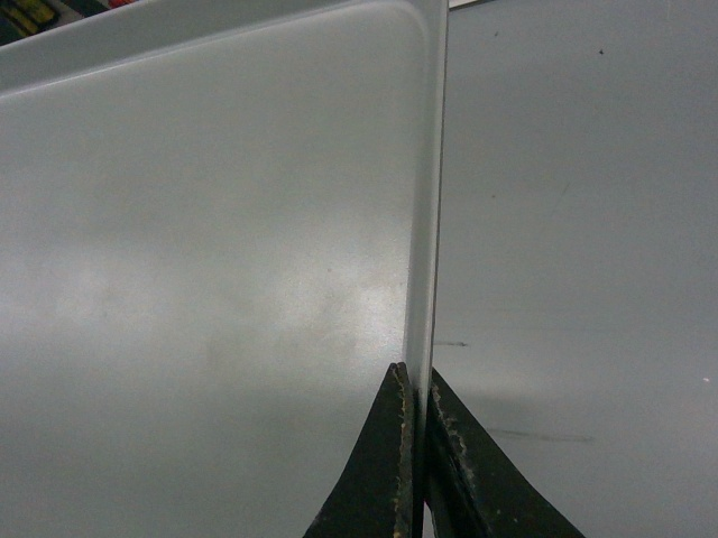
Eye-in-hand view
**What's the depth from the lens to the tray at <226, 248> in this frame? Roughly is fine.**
It's about 13cm away.

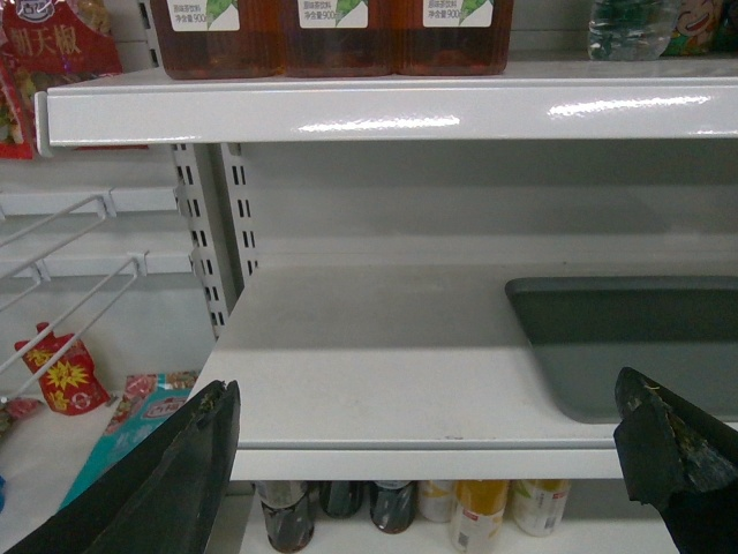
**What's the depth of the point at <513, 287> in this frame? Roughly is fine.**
It's about 62cm away.

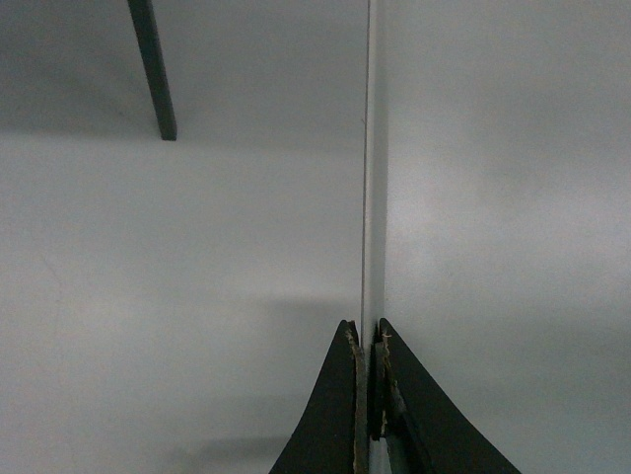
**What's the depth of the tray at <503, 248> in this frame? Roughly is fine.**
It's about 12cm away.

